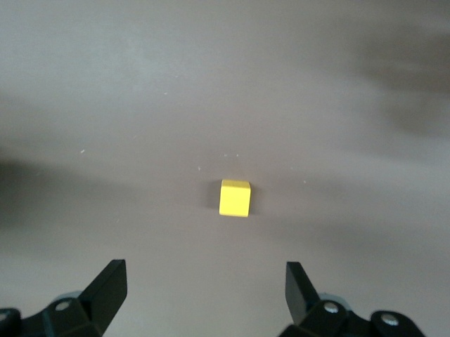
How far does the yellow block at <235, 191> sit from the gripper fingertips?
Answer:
30.4 cm.
